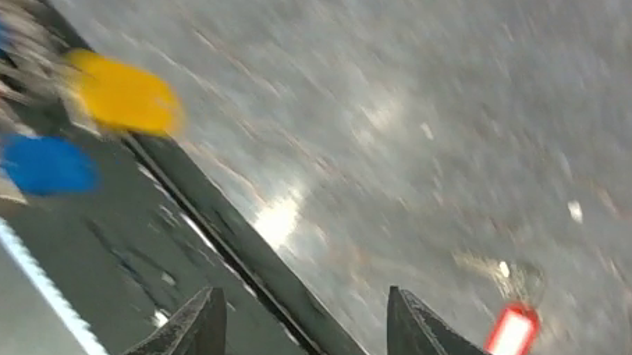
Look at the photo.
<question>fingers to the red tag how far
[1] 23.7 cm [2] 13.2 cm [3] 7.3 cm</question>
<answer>1</answer>
